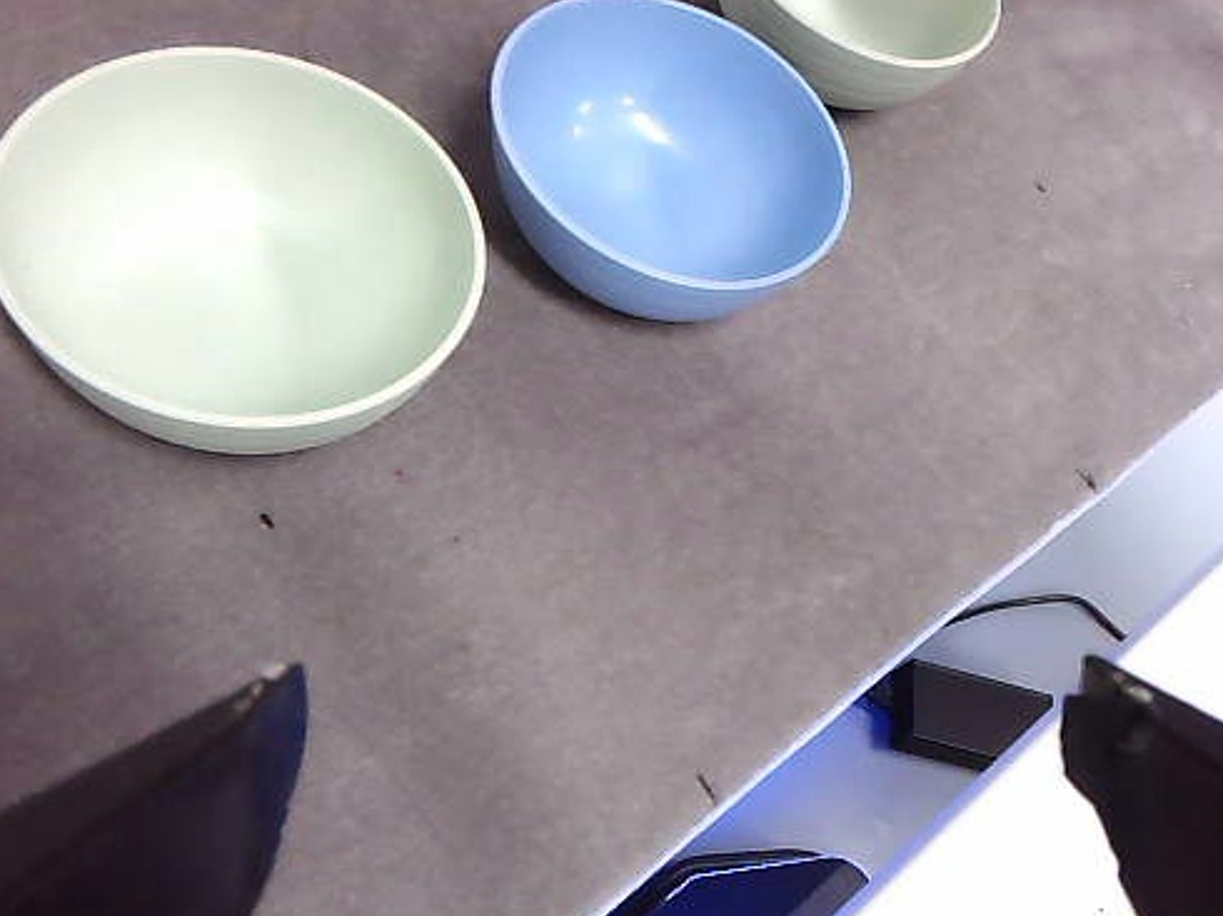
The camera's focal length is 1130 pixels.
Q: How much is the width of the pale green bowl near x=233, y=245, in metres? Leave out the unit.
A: 0.135
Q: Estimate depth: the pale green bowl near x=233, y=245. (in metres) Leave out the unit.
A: 0.382
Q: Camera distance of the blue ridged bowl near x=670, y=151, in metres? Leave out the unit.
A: 0.472
